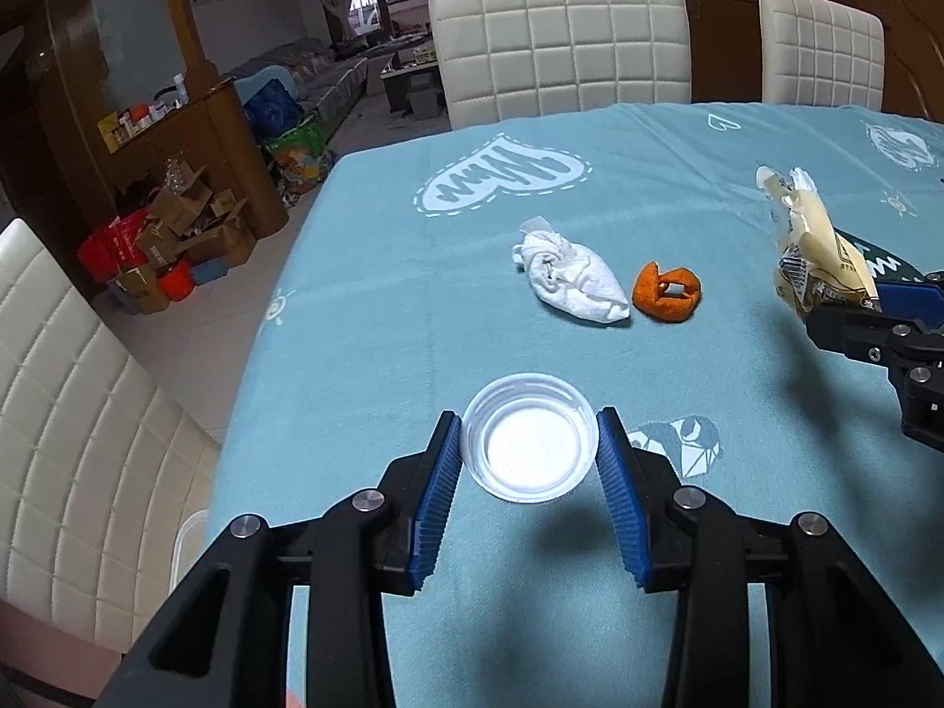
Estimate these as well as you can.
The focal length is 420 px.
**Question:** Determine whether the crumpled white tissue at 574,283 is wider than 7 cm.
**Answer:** no

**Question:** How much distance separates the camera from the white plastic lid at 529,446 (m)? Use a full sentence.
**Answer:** The white plastic lid at 529,446 sits 0.123 m from the camera.

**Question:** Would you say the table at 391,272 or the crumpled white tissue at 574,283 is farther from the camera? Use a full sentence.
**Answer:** Out of the table at 391,272 and the crumpled white tissue at 574,283, the one further from the camera is the table.

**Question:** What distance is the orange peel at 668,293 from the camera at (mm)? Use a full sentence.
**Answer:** The estimated depth of the orange peel at 668,293 from the camera is 251 mm.

